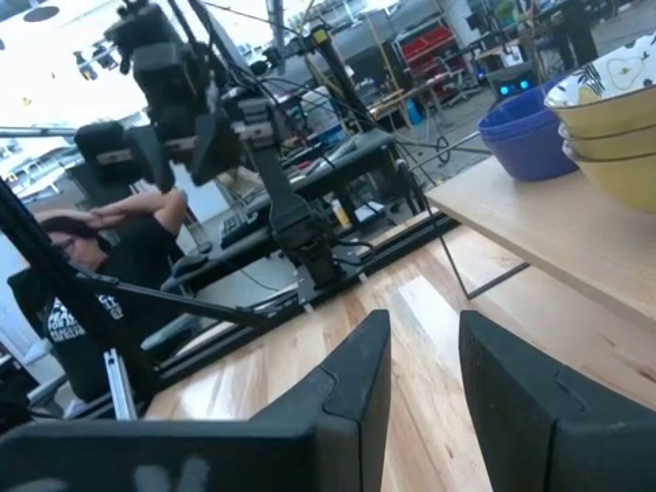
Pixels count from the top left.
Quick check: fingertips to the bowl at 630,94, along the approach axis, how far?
Estimated 89mm.

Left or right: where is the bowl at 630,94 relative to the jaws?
Easy: right.

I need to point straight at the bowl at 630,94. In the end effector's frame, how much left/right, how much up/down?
It's 89mm to the right and 51mm up.

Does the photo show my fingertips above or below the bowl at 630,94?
In the photo, the fingertips are below the bowl at 630,94.

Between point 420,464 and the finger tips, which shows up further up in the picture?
In the picture, the finger tips appear further up.

